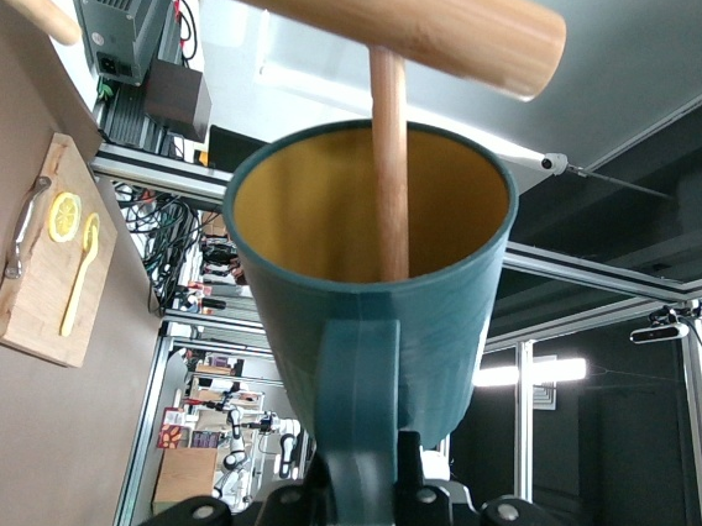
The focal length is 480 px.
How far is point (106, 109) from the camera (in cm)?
70.5
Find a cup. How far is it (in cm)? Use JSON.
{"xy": [377, 358], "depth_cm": 10.0}
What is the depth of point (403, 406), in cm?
13.3
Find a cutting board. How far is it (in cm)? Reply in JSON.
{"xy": [33, 301], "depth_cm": 53.5}
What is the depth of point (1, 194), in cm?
45.3
